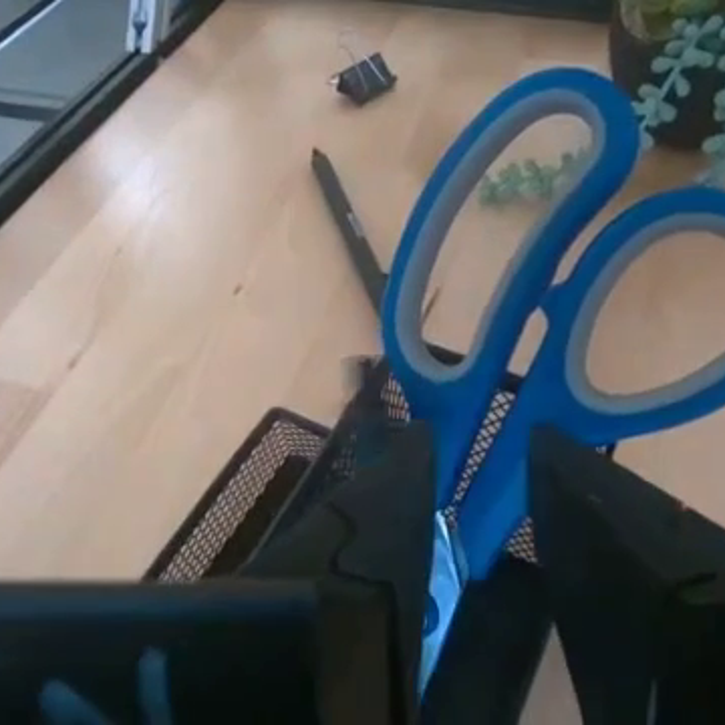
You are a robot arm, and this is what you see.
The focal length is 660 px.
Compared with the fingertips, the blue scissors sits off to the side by 0.004 metres left.
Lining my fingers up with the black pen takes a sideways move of 0.034 metres left.
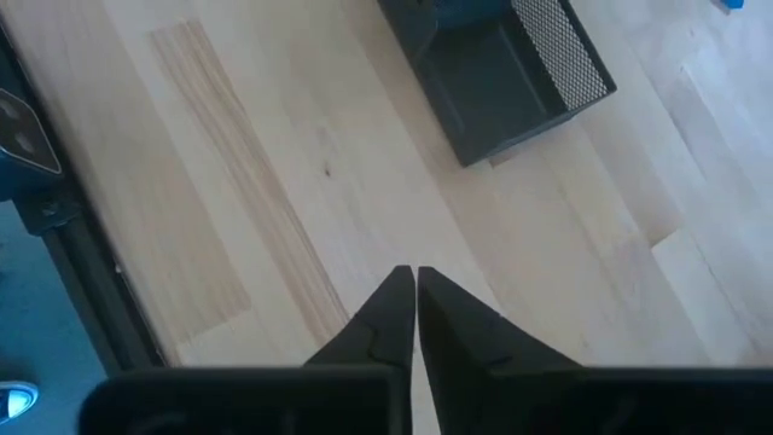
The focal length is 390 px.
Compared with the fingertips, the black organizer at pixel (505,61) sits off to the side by 0.082 metres right.
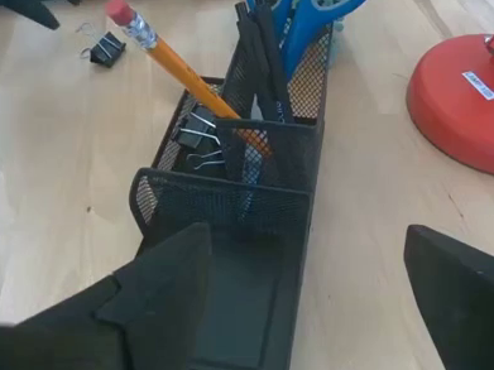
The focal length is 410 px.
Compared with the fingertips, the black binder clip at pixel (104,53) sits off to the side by 0.171 metres left.
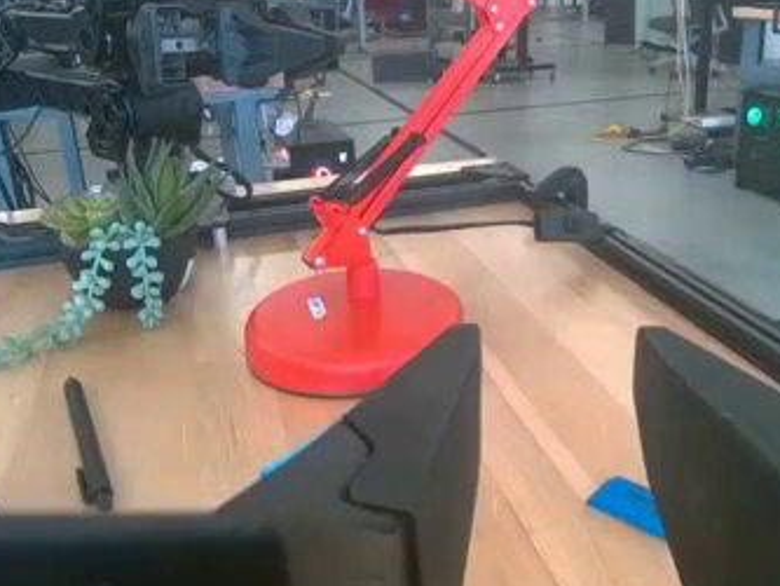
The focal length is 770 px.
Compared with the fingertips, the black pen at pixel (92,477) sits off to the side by 0.215 metres left.
